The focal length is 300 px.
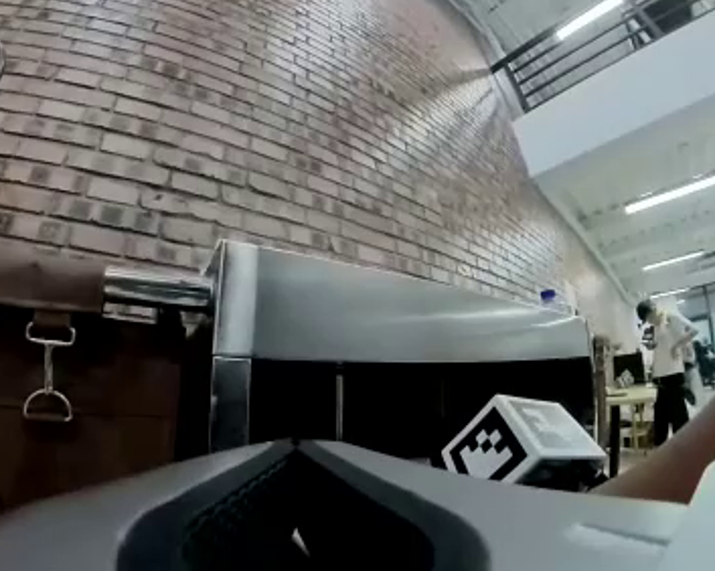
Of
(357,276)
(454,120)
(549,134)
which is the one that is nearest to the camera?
(357,276)

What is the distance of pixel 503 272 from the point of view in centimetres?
158.6

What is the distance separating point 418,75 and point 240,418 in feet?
6.40

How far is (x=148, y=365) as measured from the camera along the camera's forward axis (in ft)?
0.55

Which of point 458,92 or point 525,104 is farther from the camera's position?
point 525,104

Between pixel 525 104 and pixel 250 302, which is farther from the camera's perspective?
pixel 525 104

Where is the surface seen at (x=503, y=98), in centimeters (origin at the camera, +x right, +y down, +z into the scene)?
(152.1, -185.4, 276.0)

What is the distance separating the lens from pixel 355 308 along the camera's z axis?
9.12 inches

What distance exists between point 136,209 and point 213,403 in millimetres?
579

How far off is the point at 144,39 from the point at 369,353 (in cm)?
102.9

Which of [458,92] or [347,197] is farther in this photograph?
[458,92]

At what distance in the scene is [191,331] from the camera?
0.19 meters

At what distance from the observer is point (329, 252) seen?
847 mm

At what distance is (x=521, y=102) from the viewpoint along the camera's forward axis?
280.4 centimetres

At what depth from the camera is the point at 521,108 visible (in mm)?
2845

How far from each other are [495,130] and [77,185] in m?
2.56

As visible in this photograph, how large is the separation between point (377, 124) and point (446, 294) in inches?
42.64

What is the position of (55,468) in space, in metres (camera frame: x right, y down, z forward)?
(-0.178, 0.115, 0.111)

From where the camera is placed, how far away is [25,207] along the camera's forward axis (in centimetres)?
37.0

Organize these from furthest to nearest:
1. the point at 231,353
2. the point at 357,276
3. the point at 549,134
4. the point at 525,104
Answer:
1. the point at 525,104
2. the point at 549,134
3. the point at 357,276
4. the point at 231,353

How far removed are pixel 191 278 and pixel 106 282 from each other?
5.3 cm

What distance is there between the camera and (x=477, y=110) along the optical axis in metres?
2.04

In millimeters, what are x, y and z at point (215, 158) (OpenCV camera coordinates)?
(-344, -324, 676)
